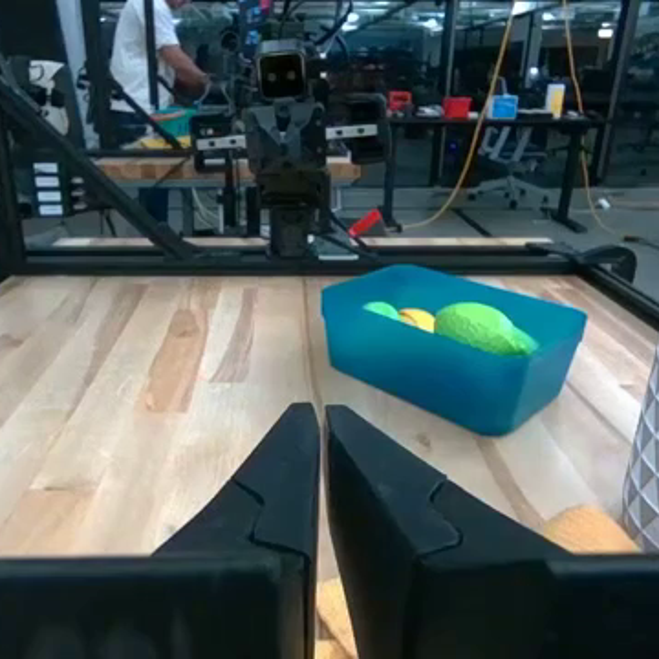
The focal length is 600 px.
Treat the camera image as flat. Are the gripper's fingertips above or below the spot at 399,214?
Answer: below
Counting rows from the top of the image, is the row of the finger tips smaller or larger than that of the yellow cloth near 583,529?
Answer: smaller
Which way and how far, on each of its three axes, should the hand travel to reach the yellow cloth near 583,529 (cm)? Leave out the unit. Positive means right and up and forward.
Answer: [13, -13, 13]
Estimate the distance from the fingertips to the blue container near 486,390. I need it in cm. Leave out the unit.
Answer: 33
